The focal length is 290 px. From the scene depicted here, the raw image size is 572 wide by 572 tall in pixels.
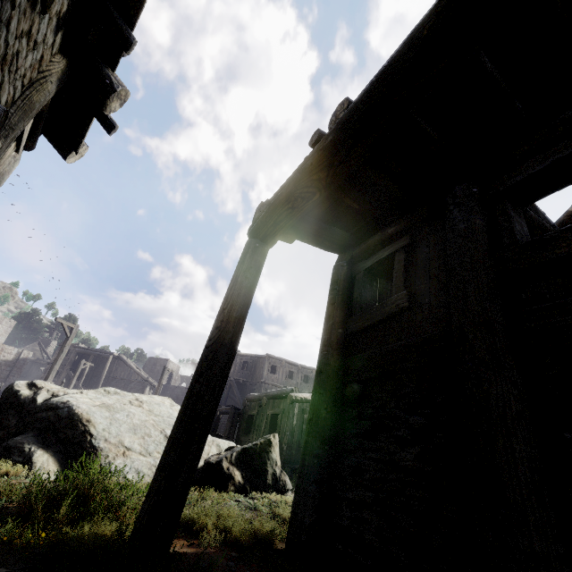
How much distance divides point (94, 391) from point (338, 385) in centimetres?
820

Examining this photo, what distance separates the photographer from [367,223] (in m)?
5.64

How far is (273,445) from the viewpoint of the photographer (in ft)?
26.8

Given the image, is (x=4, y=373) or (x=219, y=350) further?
(x=4, y=373)

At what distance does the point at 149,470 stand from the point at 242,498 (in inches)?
94.8

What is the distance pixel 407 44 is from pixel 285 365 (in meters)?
31.0

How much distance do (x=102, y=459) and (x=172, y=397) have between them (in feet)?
168

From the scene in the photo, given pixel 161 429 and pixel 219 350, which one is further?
pixel 161 429

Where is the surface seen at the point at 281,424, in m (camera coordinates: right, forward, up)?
(-0.21, 12.41, -5.99)

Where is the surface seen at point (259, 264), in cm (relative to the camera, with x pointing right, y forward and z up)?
(-44, 475, 35)

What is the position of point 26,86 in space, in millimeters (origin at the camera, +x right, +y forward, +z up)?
(-3151, 3471, 2424)

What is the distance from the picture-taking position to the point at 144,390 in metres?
39.4

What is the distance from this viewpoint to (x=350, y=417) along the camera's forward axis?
427cm

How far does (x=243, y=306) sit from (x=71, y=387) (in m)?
32.9

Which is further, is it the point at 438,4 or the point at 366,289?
the point at 366,289

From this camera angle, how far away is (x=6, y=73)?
2818 millimetres

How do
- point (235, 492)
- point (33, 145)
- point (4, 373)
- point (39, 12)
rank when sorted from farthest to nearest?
point (4, 373) > point (235, 492) > point (33, 145) > point (39, 12)

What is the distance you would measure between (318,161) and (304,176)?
29cm

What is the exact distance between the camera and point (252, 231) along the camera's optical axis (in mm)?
4902

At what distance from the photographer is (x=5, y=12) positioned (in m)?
2.19

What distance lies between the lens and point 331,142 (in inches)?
133

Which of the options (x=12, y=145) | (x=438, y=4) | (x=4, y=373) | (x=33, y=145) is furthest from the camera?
(x=4, y=373)

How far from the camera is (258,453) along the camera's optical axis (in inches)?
308
